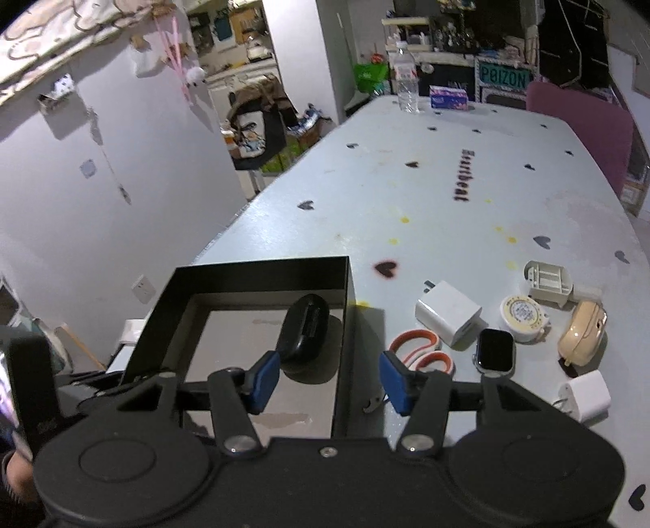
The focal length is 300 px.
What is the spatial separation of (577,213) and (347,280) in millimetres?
420

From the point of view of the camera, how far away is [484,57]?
4.209 ft

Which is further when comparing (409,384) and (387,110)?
(387,110)

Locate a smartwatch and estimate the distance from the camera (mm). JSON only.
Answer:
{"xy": [492, 348], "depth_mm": 240}

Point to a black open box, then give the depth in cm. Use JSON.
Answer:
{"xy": [260, 270], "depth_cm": 29.4}

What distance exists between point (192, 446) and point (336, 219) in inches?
15.95

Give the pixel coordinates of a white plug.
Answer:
[585, 396]

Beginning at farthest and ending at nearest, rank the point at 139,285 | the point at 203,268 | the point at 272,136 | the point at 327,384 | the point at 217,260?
the point at 272,136 → the point at 139,285 → the point at 217,260 → the point at 203,268 → the point at 327,384

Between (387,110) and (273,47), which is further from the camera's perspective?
(273,47)

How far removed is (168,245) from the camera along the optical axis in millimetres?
1126

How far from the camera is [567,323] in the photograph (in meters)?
0.249

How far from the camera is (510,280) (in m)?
0.305

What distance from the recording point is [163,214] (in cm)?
106.8

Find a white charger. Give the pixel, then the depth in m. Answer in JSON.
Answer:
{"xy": [447, 312], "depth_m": 0.260}

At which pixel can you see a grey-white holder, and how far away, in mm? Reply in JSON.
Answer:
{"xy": [548, 280], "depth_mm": 274}

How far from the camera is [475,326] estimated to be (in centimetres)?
27.3

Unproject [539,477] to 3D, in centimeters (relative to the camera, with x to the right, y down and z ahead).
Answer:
(3.9, 3.7, 3.7)

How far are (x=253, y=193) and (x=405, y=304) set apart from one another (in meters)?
1.936

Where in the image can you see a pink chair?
[585, 133]

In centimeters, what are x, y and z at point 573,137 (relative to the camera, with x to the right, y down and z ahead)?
(68.5, -40.7, 57.6)

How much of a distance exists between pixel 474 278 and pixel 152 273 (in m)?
1.178

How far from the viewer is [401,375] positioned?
0.097 m

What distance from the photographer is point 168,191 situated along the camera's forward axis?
1065 millimetres
